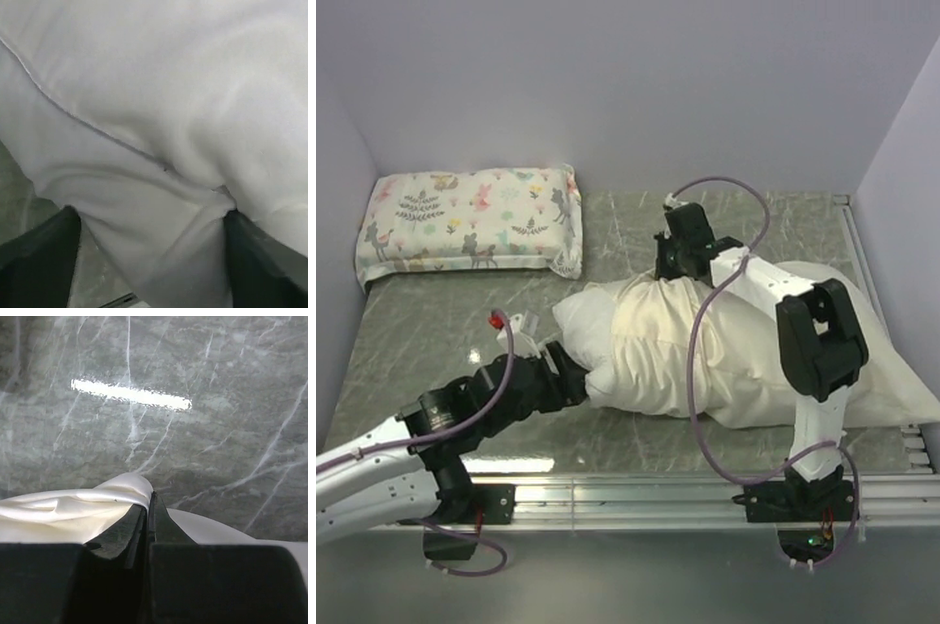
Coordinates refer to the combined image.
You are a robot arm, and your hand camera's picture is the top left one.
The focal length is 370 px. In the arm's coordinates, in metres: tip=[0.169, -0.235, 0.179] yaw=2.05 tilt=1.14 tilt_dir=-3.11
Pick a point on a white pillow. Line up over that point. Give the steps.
White pillow: at (150, 57)
Spot straight below the gripper: (153, 216)
Gap right in the picture ≈ -0.013 m
Gap up in the picture ≈ 0.060 m
Picture right, in the arm's axes = (cos(yaw), sin(yaw)) = (cos(2.05), sin(2.05)) = (-0.461, 0.887)
Picture up, in the arm's axes = (-sin(yaw), cos(yaw)) = (-0.887, -0.461)
Move = gap right × picture right + gap up × picture up = -0.013 × (-0.461, 0.887) + 0.060 × (-0.887, -0.461) = (-0.047, -0.039) m
Goal = tip + move = (0.169, -0.235) + (-0.047, -0.039) = (0.122, -0.274) m
Distance to move = √((-0.047)² + (-0.039)²) = 0.061 m
Lined up already (within 0.02 m)? 0.061 ≥ 0.02, so no
